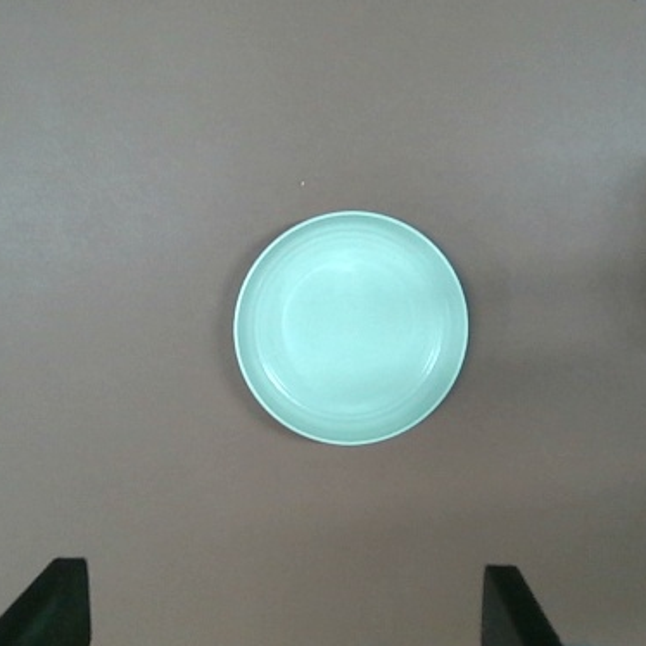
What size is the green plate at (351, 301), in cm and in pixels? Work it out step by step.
Real span ≈ 18.7 cm
Edge pixels: (351, 211), (351, 444)
Apparent span = 444 - 211 = 233 px
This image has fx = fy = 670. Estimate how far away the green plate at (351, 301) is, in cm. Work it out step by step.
Distance = focal length × real span / apparent span = 670 × 18.7 / 233 = 53.8 cm
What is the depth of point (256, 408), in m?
0.56
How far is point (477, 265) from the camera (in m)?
0.54
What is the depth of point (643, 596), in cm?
58.8
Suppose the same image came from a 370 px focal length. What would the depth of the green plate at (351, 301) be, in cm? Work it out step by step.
Distance = focal length × real span / apparent span = 370 × 18.7 / 233 = 29.7 cm
